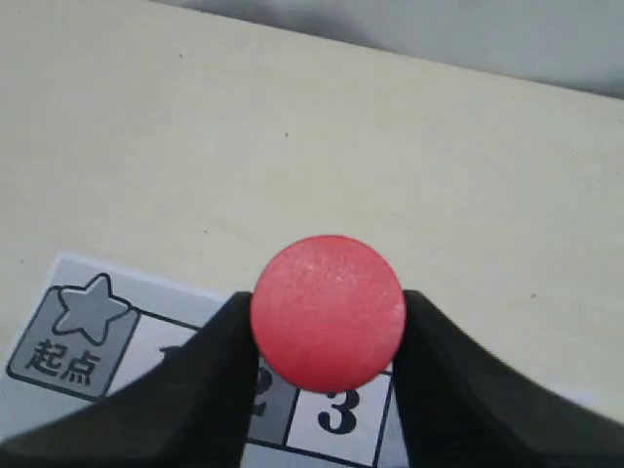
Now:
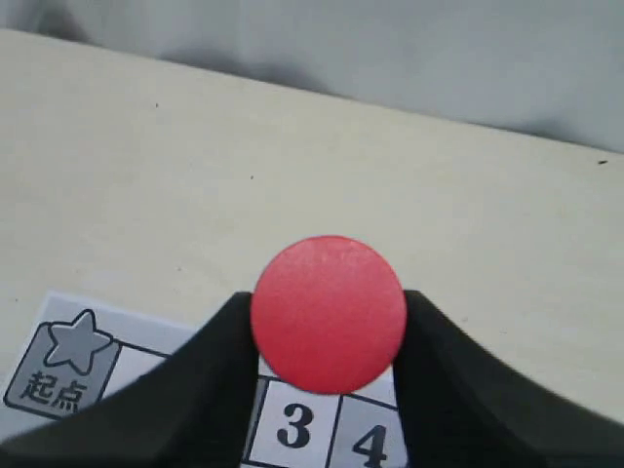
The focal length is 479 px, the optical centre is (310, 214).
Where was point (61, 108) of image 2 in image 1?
[75, 56]
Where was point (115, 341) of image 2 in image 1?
[133, 309]
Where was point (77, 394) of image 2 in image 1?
[90, 366]
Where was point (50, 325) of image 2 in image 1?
[60, 289]
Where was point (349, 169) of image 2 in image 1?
[391, 128]
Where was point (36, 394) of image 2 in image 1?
[43, 364]
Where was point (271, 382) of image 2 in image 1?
hidden
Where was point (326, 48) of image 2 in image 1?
out of view
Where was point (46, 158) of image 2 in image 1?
[57, 108]
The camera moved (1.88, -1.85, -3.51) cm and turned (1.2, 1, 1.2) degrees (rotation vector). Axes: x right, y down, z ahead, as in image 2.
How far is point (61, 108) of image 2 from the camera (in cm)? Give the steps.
In image 1: (75, 56)
Lens distortion: small
Without the rotation = (75, 56) rotated by (-1.2, -1, -1.2) degrees = (63, 71)
Shift in y = 71 - 108 = -37 px
Pixels from centre = 71 - 214 = -143 px
Depth = (focal length * move down - pixels from centre * move ahead) / shift = (479 * (-1.85) - (-143) * (-3.51)) / (-37) = (-886.15 - 501.93) / (-37) = -1388.08 / (-37) = 37.5 cm
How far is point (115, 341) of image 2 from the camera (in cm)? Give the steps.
In image 1: (133, 309)
Lens distortion: small
Without the rotation = (133, 309) rotated by (-1.2, -1, -1.2) degrees = (125, 324)
Shift in y = 324 - 341 = -17 px
Pixels from centre = 324 - 214 = 110 px
Depth = (focal length * move down - pixels from centre * move ahead) / shift = (479 * (-1.85) - 110 * (-3.51)) / (-17) = (-886.15 - (-386.1)) / (-17) = -500.05 / (-17) = 29.4 cm
